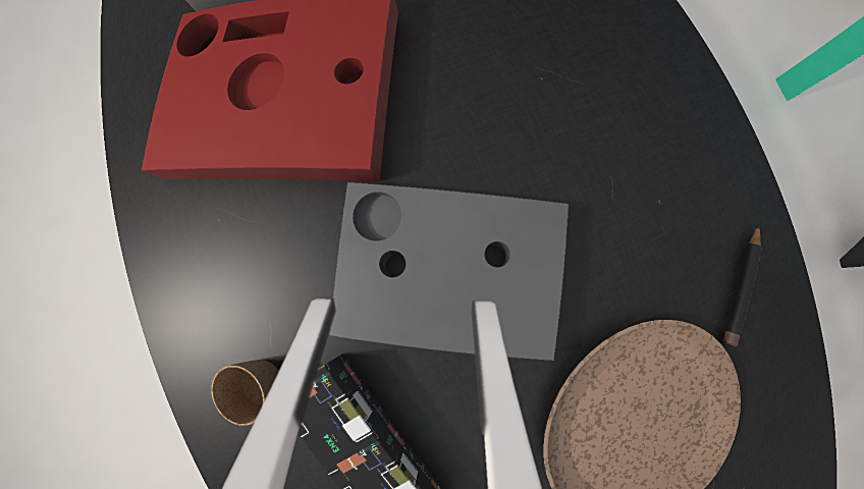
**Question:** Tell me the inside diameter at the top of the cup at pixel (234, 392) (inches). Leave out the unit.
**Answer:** 2

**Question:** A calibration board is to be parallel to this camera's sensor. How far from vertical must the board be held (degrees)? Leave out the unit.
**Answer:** 84

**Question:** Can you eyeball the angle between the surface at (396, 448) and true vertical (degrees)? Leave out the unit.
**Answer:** 0

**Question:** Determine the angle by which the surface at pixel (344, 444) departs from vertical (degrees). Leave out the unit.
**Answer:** 90

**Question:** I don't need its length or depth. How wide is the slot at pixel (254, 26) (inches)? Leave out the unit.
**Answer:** 1

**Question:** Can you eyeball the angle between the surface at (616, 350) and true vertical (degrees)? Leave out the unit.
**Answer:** 60

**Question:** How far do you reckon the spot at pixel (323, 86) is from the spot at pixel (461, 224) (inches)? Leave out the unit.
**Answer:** 6

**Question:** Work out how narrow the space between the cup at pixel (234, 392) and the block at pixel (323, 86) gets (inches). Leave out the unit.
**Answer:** 6

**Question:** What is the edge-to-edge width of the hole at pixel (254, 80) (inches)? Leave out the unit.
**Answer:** 2

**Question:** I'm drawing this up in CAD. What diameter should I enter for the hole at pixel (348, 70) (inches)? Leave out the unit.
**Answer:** 1

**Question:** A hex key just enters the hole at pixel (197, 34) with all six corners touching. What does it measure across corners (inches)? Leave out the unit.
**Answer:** 2

